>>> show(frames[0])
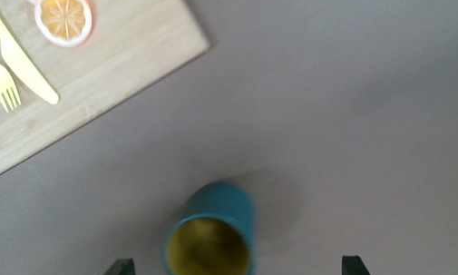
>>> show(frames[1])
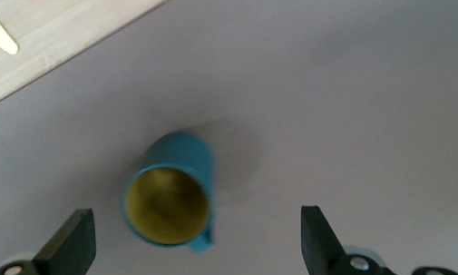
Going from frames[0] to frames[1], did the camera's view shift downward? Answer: yes
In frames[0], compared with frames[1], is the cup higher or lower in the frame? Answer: lower
